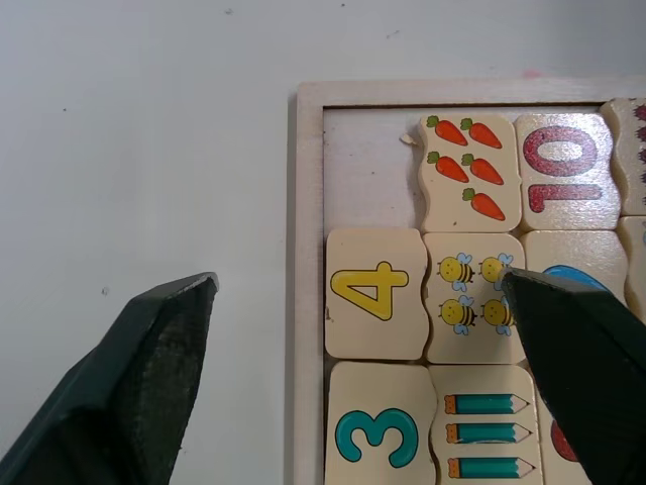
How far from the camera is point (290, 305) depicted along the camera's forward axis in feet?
0.377

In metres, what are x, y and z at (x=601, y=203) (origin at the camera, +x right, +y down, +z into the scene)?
(0.079, -0.011, 0.112)

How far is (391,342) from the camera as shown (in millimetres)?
108

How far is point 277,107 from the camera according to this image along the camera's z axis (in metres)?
0.126

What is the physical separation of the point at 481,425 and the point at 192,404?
0.240ft

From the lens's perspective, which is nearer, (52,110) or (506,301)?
(506,301)

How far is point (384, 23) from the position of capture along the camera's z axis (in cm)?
13.0

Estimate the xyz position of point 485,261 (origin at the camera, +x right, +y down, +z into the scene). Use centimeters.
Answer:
(4.5, 0.5, 11.0)

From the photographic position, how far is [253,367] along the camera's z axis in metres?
0.113

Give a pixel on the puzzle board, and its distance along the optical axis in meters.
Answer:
[308, 253], 0.116 meters

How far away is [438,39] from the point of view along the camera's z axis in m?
0.128

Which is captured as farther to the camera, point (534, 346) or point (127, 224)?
point (127, 224)

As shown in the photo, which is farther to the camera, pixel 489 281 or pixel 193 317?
pixel 489 281

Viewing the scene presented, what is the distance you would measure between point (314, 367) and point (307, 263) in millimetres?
29

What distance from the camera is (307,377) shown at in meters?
0.109

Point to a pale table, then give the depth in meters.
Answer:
(141,140), 0.127 meters

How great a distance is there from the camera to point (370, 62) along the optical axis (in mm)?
128

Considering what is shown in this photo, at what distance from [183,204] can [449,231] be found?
0.262 ft

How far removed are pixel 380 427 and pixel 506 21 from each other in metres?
0.131
